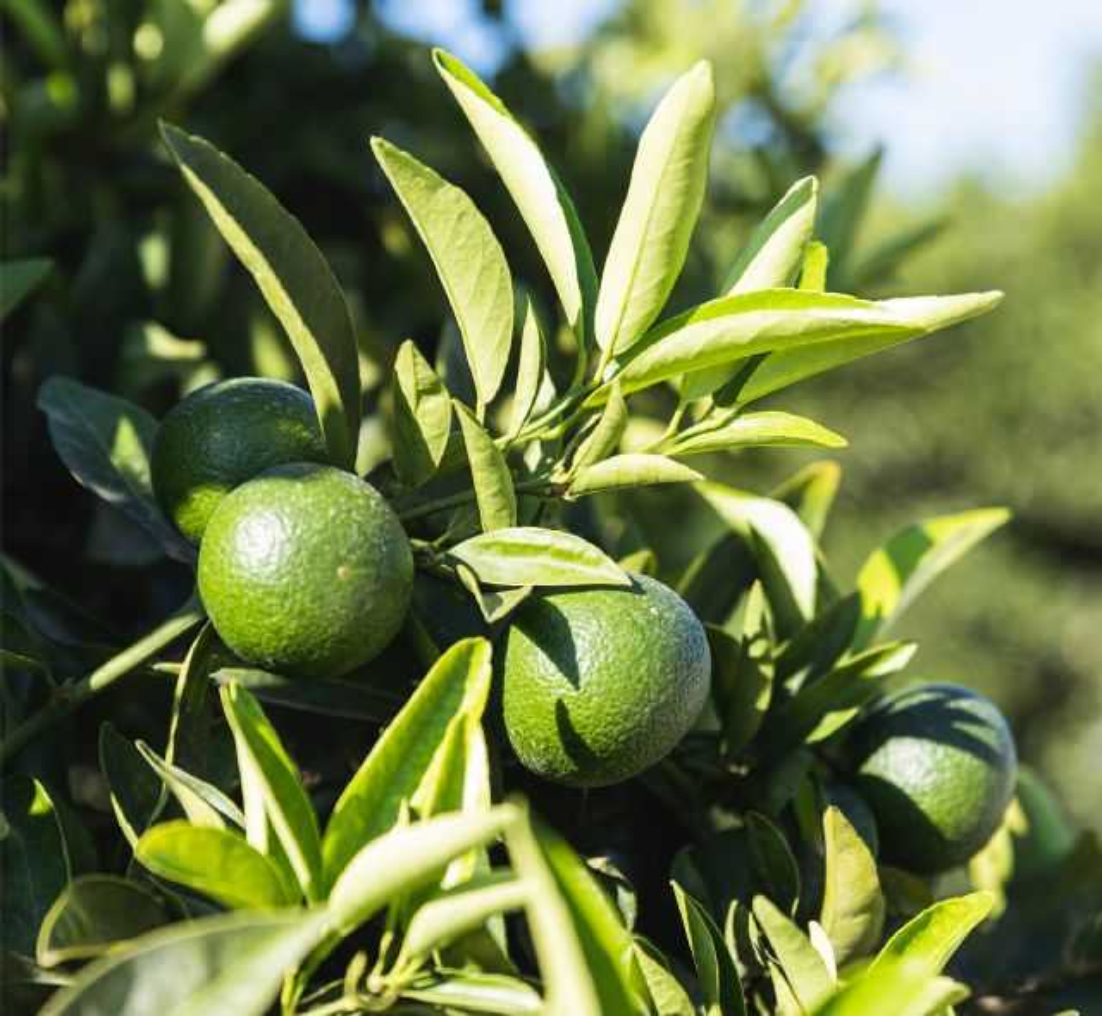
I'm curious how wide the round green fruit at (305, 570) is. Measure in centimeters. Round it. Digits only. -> 6
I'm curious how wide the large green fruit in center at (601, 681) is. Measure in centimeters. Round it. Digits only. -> 6
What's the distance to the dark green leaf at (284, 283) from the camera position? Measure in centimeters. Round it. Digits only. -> 51
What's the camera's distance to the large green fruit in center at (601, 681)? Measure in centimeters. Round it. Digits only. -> 51
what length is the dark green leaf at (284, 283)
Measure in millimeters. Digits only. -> 105
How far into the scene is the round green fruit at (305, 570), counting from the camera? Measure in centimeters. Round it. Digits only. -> 50
